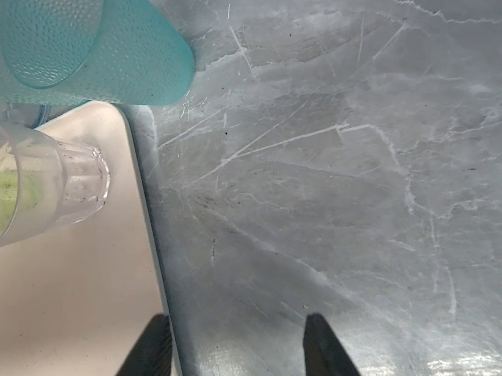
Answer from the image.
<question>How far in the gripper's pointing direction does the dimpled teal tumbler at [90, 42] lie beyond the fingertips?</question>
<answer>121mm</answer>
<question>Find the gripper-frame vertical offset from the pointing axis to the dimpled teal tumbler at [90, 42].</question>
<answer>51mm up</answer>
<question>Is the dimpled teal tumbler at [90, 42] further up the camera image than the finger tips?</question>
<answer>yes</answer>
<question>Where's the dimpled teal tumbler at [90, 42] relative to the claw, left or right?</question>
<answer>left</answer>
